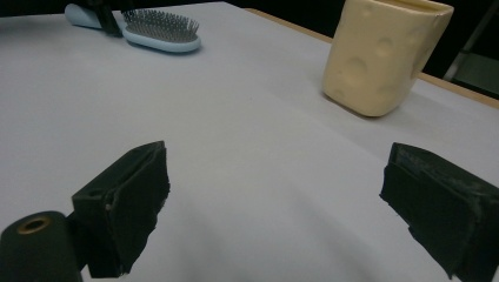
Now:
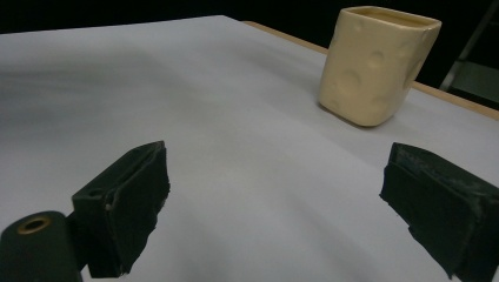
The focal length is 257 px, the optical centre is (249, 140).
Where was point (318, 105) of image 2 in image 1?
[322, 94]
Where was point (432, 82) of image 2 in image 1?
[437, 73]
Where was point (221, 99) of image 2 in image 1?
[223, 87]
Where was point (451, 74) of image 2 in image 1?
[454, 66]
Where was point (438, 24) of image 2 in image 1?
[450, 9]
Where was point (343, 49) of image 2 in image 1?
[349, 36]
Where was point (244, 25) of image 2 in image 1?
[246, 12]
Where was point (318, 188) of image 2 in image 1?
[322, 179]
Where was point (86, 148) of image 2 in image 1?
[84, 136]
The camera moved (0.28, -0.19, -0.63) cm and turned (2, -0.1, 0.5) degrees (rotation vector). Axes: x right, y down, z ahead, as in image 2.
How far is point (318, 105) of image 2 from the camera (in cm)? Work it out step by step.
In image 1: (322, 94)
Lens distortion: small
Without the rotation = (322, 94) rotated by (-2, 0.1, -0.5) degrees = (322, 103)
Disparity in x = 322 - 318 = 4 px, too small to triangulate
Estimated depth ≈ 32.5 cm
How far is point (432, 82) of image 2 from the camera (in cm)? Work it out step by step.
In image 1: (437, 73)
Lens distortion: small
Without the rotation = (437, 73) rotated by (-2, 0.1, -0.5) degrees = (436, 81)
Disparity in x = 436 - 432 = 4 px, too small to triangulate
Estimated depth ≈ 155.5 cm
